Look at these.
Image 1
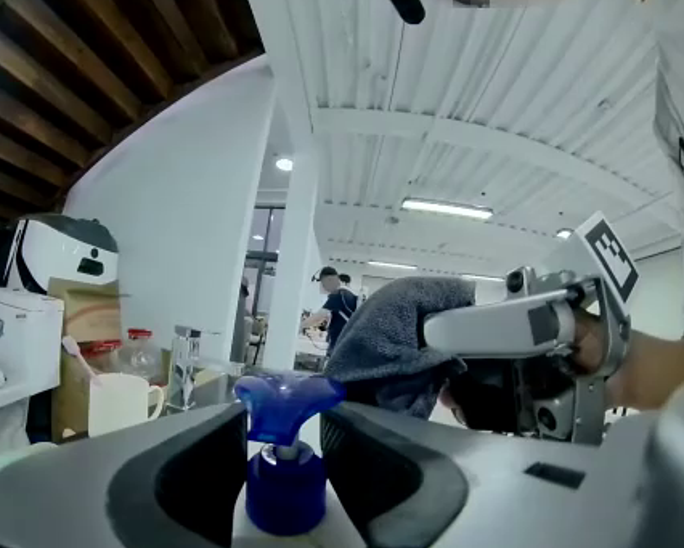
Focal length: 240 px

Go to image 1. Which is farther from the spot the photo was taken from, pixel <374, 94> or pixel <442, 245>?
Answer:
pixel <442, 245>
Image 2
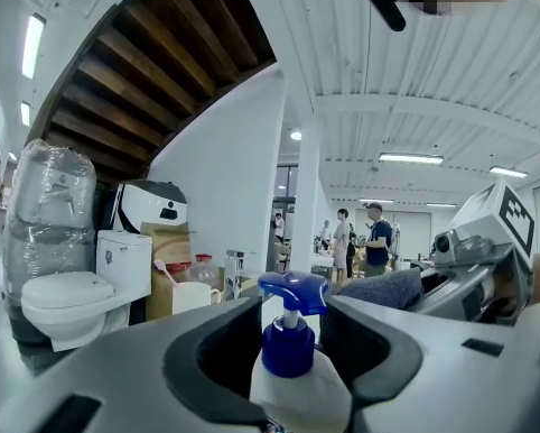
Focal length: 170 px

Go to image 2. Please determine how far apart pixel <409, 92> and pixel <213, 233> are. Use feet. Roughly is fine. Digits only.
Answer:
9
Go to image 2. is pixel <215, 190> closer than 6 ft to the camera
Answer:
Yes
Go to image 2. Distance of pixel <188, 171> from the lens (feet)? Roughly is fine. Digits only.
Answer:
5
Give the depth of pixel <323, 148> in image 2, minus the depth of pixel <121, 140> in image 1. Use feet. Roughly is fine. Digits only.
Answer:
7
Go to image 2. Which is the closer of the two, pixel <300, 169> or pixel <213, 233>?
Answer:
pixel <213, 233>
